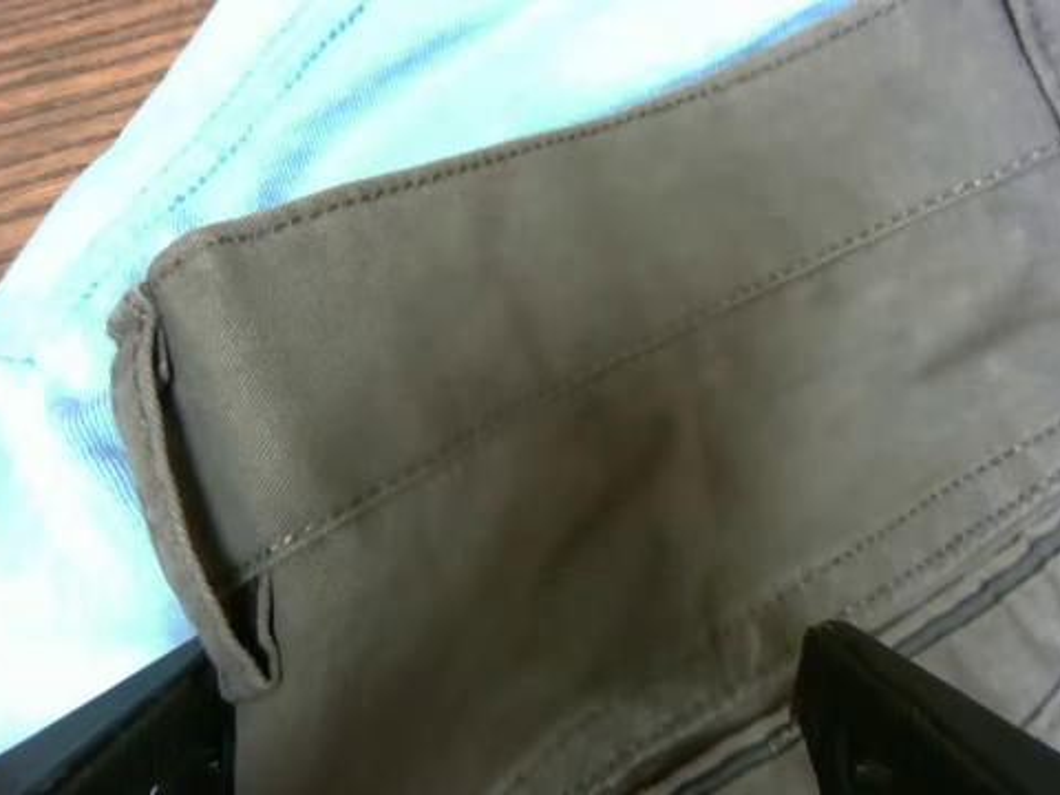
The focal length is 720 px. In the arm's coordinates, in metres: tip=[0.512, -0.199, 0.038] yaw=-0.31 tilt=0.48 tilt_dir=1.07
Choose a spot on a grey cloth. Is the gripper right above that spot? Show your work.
Grey cloth: pixel (756, 361)
Spot straight below the gripper: (517, 609)
Offset right in the image ≈ 0.044 m
Offset up in the image ≈ 0.043 m
Image right, in the arm's axes = (cos(yaw), sin(yaw)) = (cos(-0.31), sin(-0.31)) = (0.952, -0.305)
Image up, in the arm's axes = (-sin(yaw), cos(yaw)) = (0.305, 0.952)
Move = offset right × image right + offset up × image up = 0.044 × (0.952, -0.305) + 0.043 × (0.305, 0.952) = (0.055, 0.028) m
Goal = tip + move = (0.512, -0.199) + (0.055, 0.028) = (0.567, -0.171) m
Length of the move = √(0.055² + 0.028²) = 0.062 m
Lined up (within 0.02 m)? 0.062 ≥ 0.02, so no
